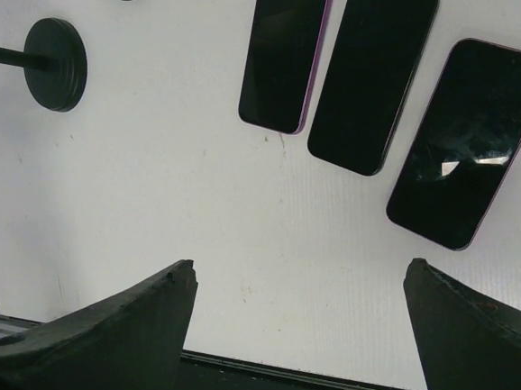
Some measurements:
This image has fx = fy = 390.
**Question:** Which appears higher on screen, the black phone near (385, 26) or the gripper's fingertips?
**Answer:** The black phone near (385, 26)

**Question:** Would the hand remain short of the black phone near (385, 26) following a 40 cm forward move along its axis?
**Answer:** Nope

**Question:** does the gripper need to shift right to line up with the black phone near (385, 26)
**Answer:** Yep

